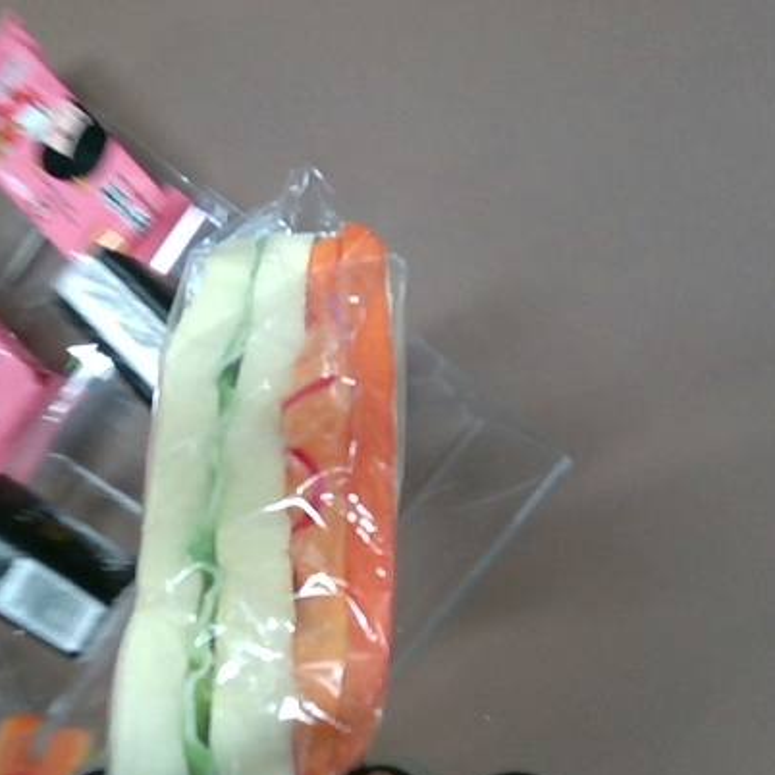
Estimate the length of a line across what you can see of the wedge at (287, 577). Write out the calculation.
True size ~ 3.8 cm
Edge pixels: (142, 556), (393, 594)
Apparent size = sqrt((393 - 142)**2 + (594 - 556)**2) = 254 px
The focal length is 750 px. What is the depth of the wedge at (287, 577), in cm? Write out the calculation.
Depth = focal length * true size / apparent size = 750 * 3.8 / 254 = 11.2 cm
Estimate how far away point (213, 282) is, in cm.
13.0
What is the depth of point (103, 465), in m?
0.383
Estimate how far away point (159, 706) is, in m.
0.100
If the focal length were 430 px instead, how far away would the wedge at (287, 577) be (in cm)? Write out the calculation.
Depth = focal length * true size / apparent size = 430 * 3.8 / 254 = 6.4 cm
